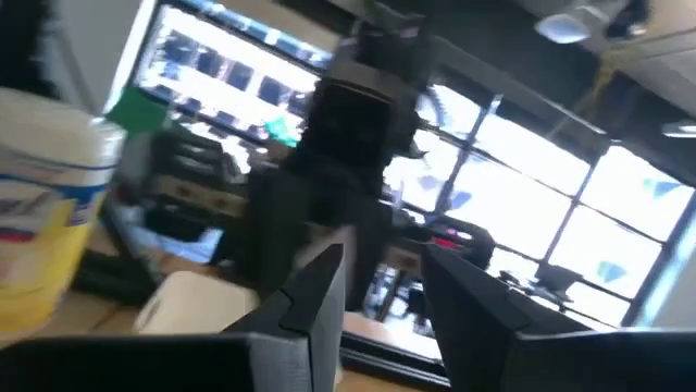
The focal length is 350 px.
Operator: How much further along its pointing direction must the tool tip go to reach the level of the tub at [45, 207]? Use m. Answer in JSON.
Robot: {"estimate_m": 0.189}
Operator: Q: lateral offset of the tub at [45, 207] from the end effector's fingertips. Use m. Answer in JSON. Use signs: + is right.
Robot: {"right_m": -0.285}
